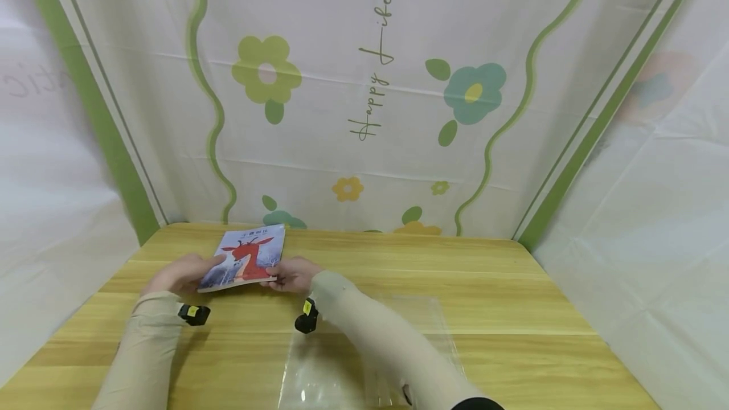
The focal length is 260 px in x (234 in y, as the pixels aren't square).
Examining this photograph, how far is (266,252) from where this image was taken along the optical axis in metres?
0.59

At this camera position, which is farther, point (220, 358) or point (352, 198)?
point (352, 198)

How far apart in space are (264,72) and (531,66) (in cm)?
52.2

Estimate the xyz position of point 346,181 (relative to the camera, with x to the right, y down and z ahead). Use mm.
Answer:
(-45, -67, 658)

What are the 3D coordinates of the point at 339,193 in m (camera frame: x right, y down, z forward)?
(-0.066, -0.034, 0.676)

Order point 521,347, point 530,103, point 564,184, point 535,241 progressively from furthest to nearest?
1. point 535,241
2. point 564,184
3. point 530,103
4. point 521,347

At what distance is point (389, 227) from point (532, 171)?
0.40 meters

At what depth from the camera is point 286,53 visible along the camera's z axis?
0.48 meters

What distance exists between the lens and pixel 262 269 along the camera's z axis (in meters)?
0.53

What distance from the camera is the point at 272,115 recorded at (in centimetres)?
54.7

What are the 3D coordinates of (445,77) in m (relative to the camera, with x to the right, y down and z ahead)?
(0.161, -0.282, 0.524)

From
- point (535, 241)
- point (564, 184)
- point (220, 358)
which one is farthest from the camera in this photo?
point (535, 241)

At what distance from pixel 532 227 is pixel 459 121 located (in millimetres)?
429

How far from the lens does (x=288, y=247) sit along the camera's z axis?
672 millimetres

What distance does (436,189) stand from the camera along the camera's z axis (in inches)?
27.13

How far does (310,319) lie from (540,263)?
0.64m

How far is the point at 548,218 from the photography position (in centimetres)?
70.9

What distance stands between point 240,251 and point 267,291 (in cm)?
13.2

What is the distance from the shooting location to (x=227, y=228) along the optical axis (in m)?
0.72

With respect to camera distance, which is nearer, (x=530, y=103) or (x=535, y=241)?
(x=530, y=103)

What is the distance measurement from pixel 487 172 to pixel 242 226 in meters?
0.67

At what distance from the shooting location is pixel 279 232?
66.4 centimetres

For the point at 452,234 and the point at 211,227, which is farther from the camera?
the point at 452,234
